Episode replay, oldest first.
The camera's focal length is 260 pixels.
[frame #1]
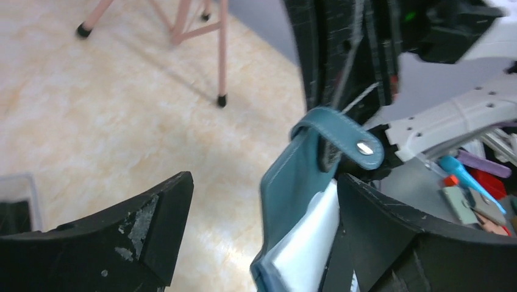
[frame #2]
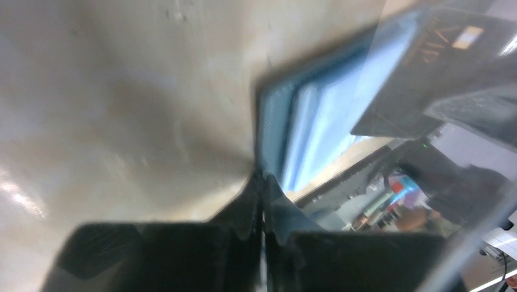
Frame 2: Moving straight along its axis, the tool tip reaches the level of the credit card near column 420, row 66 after 4.1 centimeters.
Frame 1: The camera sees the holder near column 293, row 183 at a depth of 14.7 centimeters.
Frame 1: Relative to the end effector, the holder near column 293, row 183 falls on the right.
